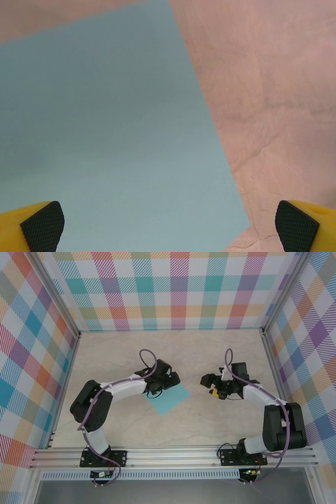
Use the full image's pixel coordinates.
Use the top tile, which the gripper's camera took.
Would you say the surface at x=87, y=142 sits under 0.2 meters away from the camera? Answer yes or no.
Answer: yes
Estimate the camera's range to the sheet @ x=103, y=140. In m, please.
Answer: about 0.127 meters
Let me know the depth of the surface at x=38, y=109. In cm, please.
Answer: about 11.1 centimeters
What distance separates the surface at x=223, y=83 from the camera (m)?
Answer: about 0.163 meters
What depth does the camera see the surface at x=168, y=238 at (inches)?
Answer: about 6.0 inches
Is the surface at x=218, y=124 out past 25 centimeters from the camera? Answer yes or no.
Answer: no
